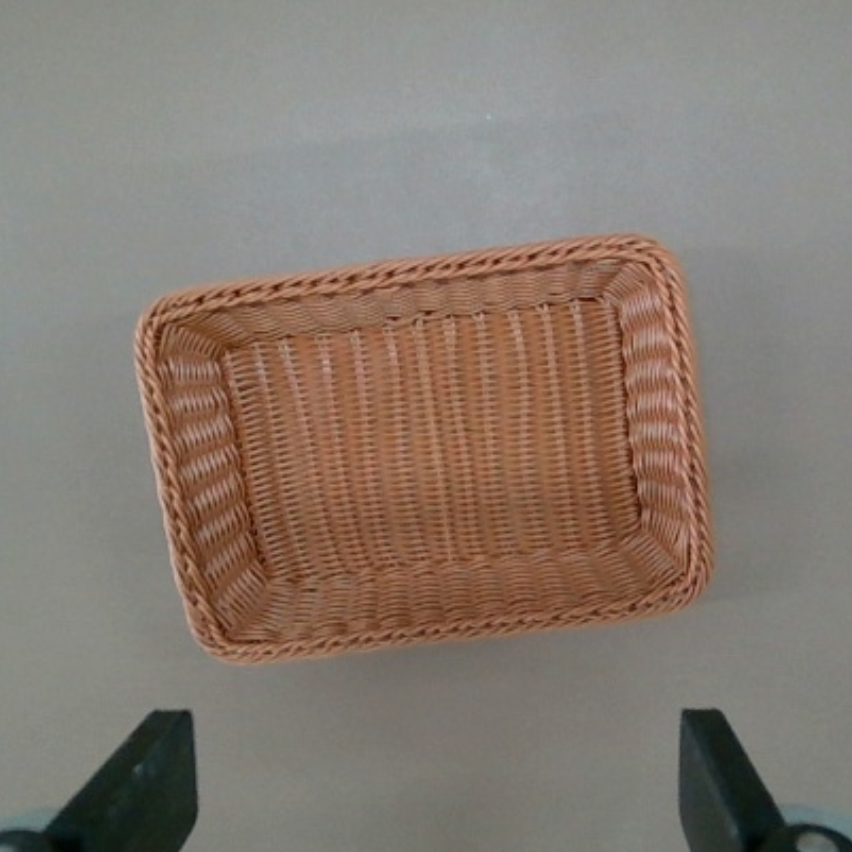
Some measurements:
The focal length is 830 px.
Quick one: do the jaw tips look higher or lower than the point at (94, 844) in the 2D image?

Higher

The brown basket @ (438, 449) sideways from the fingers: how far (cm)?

Left by 3 centimetres

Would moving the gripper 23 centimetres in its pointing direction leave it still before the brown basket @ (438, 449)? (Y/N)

Y

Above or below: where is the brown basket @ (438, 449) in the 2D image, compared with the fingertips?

Above

